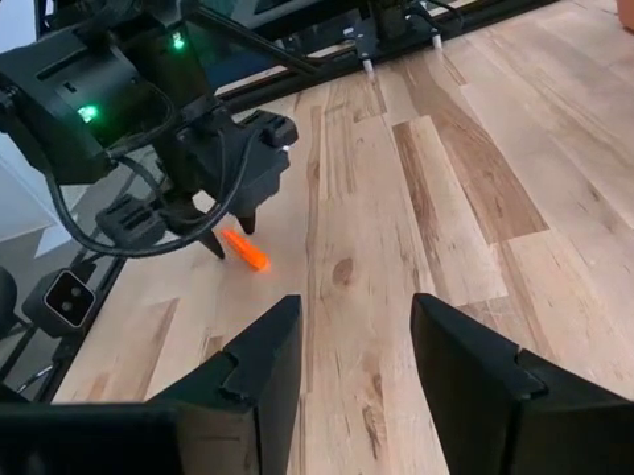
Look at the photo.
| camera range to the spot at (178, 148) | 30.1 cm |
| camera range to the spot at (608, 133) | 35.5 cm |
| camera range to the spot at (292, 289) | 34.8 cm |
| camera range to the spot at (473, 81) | 51.1 cm |
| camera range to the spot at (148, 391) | 31.9 cm |
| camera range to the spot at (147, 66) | 26.7 cm |
